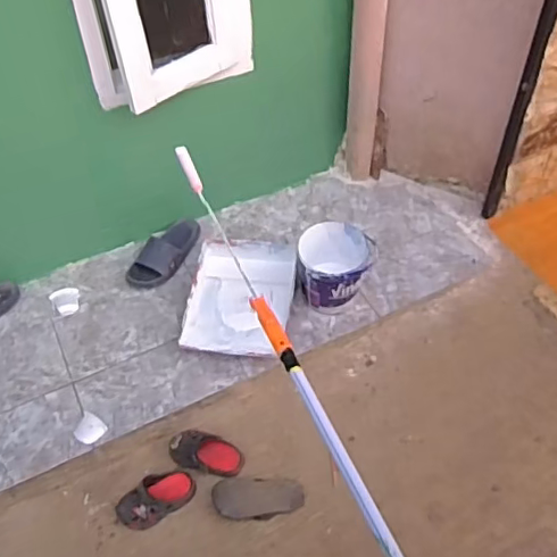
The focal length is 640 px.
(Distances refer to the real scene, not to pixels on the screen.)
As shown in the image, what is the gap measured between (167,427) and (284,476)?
0.297m

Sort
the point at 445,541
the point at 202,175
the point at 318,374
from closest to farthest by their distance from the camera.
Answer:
the point at 445,541, the point at 318,374, the point at 202,175

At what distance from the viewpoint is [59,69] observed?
5.007 ft

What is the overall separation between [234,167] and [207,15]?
0.503m

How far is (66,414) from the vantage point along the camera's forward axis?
1.511m

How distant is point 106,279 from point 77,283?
78 millimetres

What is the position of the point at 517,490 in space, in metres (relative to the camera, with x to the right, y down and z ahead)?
(0.526, 0.465, 1.423)

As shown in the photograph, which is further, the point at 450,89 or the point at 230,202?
the point at 230,202

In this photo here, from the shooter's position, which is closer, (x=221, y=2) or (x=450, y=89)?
(x=221, y=2)

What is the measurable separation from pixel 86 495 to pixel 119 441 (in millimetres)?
132

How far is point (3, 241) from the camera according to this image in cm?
166.7

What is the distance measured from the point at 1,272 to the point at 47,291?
0.126m

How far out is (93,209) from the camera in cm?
175.6

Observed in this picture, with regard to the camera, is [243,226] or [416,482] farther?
[243,226]

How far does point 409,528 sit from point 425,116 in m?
1.087

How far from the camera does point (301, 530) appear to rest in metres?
1.408

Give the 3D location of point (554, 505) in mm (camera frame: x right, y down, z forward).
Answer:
(595, 489, 1398)

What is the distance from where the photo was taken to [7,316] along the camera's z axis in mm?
1681

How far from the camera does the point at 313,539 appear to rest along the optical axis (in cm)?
139.4

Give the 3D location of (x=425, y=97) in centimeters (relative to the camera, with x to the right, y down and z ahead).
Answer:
(40.9, -50.4, 175.3)

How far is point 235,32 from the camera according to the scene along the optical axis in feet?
5.136

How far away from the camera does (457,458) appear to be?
4.760 feet

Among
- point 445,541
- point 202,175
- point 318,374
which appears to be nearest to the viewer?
point 445,541
